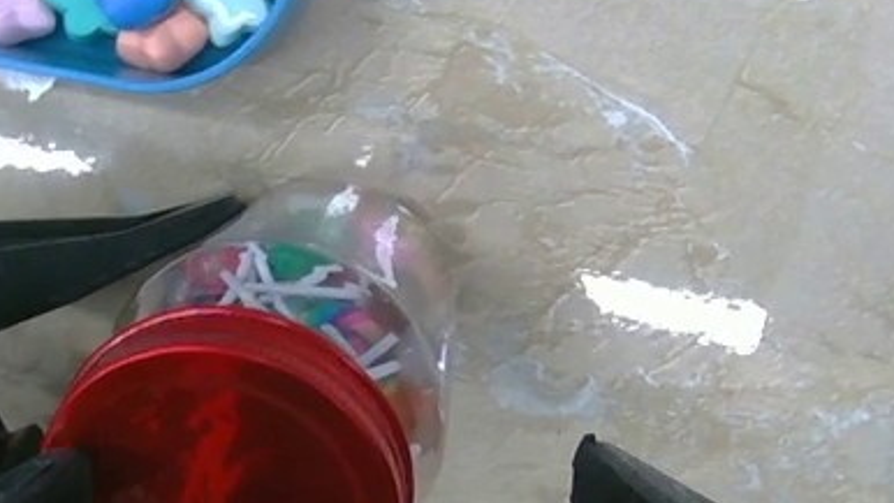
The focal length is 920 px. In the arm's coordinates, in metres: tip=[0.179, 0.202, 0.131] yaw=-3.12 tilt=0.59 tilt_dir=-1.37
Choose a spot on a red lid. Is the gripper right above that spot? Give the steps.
Red lid: pixel (251, 457)
Spot straight below the gripper: (380, 286)
Gap right in the image: about -0.012 m
Gap up in the image: about -0.001 m
Image right, in the arm's axes = (cos(yaw), sin(yaw)) = (cos(-3.12), sin(-3.12)) = (-1.000, -0.022)
Image up, in the arm's axes = (-sin(yaw), cos(yaw)) = (0.022, -1.000)
Move = gap right * image right + gap up * image up = -0.012 * (-1.000, -0.022) + (-0.001) * (0.022, -1.000) = (0.012, 0.001) m
Target = tip + move = (0.179, 0.202) + (0.012, 0.001) = (0.191, 0.203) m
Length of the move = sqrt(0.012^2 + 0.001^2) = 0.012 m
Lined up (within 0.02 m)? 0.012 < 0.02, so yes
